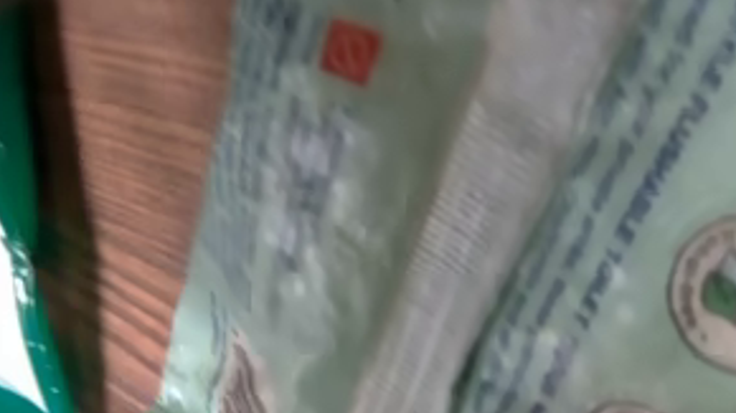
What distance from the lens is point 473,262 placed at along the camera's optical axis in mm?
81

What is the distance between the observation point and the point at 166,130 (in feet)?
0.478

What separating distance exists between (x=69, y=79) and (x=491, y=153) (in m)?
0.111

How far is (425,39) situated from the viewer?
0.076 metres

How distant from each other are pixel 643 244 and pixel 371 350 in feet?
0.118

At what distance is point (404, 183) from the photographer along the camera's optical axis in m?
0.083

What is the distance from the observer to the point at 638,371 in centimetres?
7.2

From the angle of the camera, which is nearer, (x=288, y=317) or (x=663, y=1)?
(x=663, y=1)

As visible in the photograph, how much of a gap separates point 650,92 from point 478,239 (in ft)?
0.073

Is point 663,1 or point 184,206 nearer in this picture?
point 663,1

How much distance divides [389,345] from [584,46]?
4.1 centimetres

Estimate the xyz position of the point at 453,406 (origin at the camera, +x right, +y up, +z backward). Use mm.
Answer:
(9, -22, -88)

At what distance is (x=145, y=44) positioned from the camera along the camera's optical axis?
144mm

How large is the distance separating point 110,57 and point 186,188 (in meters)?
0.028

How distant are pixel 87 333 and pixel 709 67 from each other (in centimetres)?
15.1

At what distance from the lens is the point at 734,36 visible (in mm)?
61

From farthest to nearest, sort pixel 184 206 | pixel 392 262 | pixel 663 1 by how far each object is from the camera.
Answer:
pixel 184 206
pixel 392 262
pixel 663 1

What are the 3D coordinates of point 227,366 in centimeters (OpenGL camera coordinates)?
(-1.9, -2.2, -11.4)

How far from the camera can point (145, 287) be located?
16.1cm

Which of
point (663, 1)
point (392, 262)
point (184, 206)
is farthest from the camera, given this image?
point (184, 206)

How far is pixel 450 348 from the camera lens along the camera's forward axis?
0.282ft

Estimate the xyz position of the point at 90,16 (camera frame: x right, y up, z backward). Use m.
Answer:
(-0.050, 0.034, -0.152)

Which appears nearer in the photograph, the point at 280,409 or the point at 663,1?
the point at 663,1
